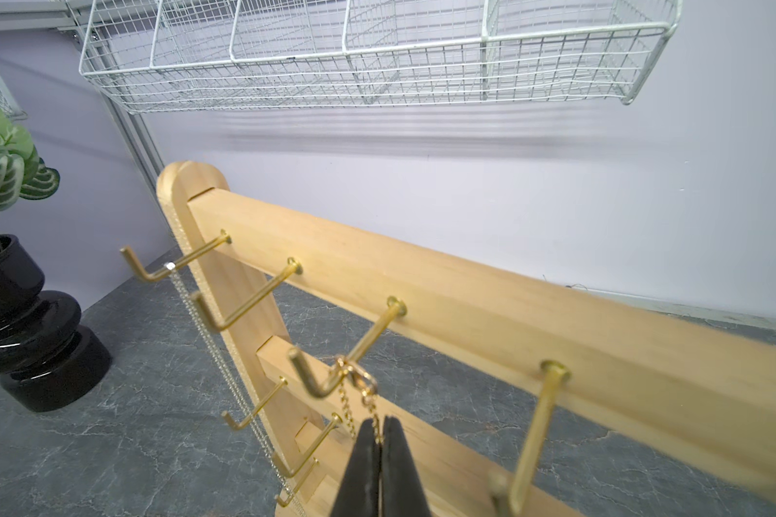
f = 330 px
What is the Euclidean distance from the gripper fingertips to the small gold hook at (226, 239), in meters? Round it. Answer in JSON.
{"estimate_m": 0.09}

